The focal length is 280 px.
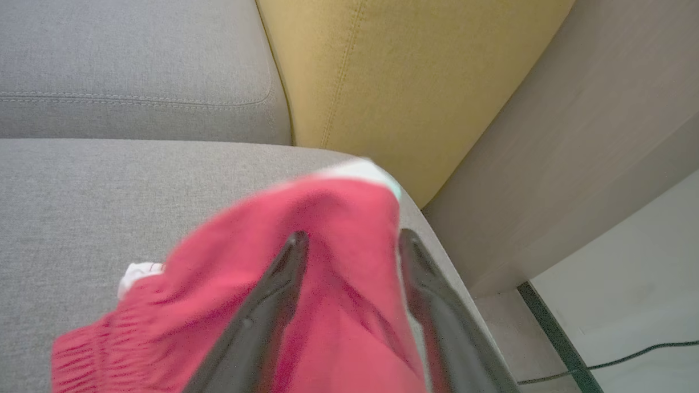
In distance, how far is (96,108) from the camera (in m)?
0.318

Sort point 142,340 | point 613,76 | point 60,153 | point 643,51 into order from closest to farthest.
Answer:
1. point 142,340
2. point 60,153
3. point 643,51
4. point 613,76

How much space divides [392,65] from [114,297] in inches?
13.27

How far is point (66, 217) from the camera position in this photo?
0.175 meters

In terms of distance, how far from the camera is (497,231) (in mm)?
502

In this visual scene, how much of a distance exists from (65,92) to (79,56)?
0.193 ft

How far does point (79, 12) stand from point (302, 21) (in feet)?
1.015

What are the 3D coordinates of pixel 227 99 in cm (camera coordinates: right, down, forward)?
(-16.4, -13.0, 38.5)

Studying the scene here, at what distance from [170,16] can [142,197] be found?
405 mm

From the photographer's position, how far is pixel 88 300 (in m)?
0.145

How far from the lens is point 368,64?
0.342 meters

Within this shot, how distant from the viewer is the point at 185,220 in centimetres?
19.9

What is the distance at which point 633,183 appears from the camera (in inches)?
15.24

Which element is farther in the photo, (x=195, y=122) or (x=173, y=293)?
(x=195, y=122)

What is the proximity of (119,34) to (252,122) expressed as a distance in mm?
209

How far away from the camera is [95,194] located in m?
0.194

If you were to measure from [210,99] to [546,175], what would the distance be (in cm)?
49.2

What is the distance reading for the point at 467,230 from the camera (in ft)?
1.850

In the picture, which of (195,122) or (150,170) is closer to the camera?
(150,170)

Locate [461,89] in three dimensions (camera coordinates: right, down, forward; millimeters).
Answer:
(149, -142, 384)

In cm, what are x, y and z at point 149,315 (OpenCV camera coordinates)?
(-9.7, 5.8, 13.0)

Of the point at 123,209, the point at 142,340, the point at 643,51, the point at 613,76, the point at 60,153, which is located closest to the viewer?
the point at 142,340
